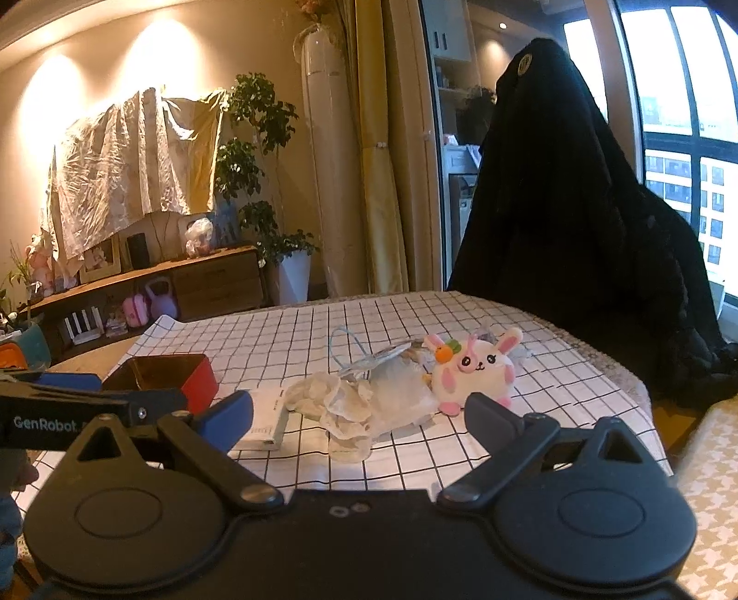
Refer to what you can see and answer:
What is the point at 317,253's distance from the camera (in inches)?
83.87

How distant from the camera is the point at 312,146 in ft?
5.878

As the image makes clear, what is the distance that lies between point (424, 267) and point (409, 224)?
0.834 ft

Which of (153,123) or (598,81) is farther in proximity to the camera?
(153,123)

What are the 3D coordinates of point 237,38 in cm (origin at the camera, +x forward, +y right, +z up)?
(154.2, -79.7, 177.0)

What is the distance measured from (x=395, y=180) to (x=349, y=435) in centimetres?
165.5

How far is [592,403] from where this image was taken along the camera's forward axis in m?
0.382

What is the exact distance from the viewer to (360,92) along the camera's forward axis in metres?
1.529

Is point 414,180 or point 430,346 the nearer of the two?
point 430,346

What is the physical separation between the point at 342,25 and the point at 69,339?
2517 millimetres

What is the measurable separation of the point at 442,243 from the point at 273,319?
125.8 cm

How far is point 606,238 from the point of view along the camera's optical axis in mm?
609

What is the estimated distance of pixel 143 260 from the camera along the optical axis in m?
1.797

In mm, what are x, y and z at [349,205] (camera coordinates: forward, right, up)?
(1859, -74, 618)

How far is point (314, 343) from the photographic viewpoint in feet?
2.136

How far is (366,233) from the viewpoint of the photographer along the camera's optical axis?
1846 mm

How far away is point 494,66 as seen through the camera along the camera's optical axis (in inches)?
82.53

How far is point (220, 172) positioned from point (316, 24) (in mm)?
1065

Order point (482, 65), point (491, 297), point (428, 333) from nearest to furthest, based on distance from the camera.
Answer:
point (428, 333) < point (491, 297) < point (482, 65)

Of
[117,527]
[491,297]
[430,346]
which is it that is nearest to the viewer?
[117,527]

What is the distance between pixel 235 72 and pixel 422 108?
119.1cm

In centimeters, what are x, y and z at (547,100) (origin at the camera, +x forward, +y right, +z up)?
(63.0, 45.3, 52.9)
